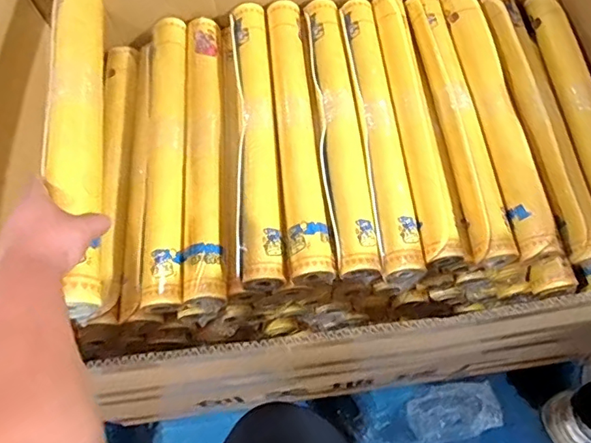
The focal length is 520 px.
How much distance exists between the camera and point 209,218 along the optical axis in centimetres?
75.7

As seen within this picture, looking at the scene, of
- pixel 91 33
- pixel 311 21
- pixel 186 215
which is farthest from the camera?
pixel 311 21

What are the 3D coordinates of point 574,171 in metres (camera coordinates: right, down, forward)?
(0.428, -0.079, 0.756)

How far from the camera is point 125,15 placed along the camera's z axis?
856 mm

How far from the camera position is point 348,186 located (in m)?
0.744

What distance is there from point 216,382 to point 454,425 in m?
0.452

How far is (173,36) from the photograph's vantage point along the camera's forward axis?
0.865m

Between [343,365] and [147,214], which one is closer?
[147,214]

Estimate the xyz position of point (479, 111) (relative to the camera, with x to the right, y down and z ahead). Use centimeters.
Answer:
(29.1, -17.6, 78.4)

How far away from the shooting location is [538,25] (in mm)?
853

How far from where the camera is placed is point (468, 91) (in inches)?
31.29

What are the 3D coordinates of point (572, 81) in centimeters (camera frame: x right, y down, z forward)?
(46.1, -23.3, 81.1)

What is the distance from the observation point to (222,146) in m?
0.801

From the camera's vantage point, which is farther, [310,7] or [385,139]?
[310,7]

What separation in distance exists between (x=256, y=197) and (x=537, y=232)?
0.397 m

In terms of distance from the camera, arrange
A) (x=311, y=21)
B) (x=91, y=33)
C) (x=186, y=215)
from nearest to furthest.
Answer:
1. (x=91, y=33)
2. (x=186, y=215)
3. (x=311, y=21)

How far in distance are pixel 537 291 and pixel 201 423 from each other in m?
0.654

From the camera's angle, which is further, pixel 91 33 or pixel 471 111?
pixel 471 111

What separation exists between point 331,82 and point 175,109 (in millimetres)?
250

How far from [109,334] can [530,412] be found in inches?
30.33

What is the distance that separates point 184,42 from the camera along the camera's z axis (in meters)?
0.861

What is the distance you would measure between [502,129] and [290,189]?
0.335 metres

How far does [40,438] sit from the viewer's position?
325 mm
